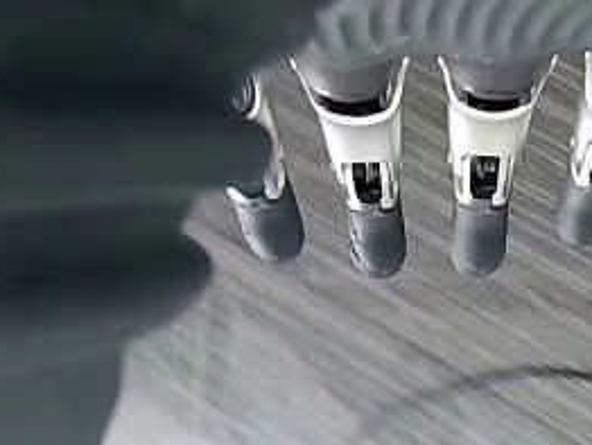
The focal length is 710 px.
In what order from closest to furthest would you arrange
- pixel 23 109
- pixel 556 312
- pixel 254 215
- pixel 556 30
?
pixel 23 109
pixel 556 30
pixel 254 215
pixel 556 312

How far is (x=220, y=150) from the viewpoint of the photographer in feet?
0.24

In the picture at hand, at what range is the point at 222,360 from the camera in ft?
4.09

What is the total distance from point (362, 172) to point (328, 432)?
1061mm

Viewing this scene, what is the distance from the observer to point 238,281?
1110mm

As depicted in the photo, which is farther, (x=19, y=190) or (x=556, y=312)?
(x=556, y=312)

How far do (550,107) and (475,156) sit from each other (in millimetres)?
580

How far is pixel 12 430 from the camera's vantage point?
0.07m

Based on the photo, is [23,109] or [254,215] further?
[254,215]

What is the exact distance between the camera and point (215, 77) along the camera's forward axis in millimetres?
68

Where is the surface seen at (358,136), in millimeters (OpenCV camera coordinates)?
(13, -18, 157)

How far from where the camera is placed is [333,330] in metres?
1.04

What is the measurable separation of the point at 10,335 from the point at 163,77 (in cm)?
2.3

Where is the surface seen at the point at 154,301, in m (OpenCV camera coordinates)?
(-0.013, 0.008, 0.070)

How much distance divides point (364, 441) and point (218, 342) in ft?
0.99

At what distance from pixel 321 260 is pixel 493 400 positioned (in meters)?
0.30

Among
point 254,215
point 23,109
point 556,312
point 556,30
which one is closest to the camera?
point 23,109

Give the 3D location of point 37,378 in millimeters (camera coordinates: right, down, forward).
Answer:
(-22, 14, 64)

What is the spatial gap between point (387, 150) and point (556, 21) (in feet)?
0.23

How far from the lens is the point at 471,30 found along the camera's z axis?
0.10 meters

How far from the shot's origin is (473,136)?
152 millimetres

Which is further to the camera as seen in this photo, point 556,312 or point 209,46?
point 556,312

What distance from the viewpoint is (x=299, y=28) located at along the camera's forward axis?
0.252 feet
